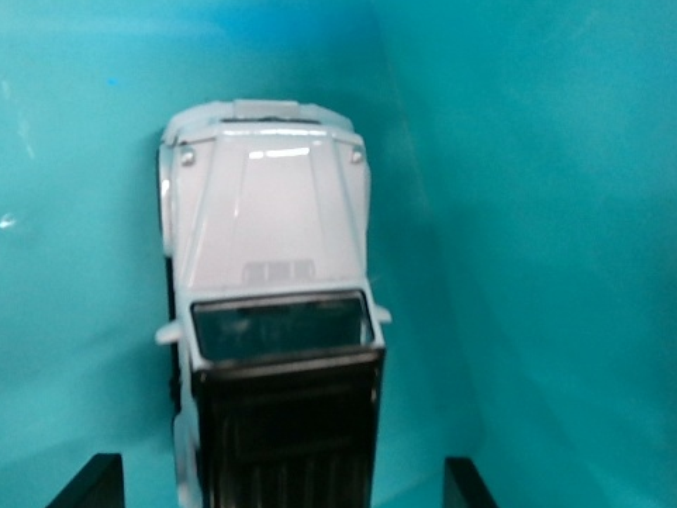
1. From the camera, how far is the white jeep toy at (273, 353)? Tell me briefly.
It's 114 millimeters away.
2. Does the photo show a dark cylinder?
no
3. Can you tell how far the spot at pixel (417, 156) is from the camera? Tell me briefly.
It's 167 millimeters away.
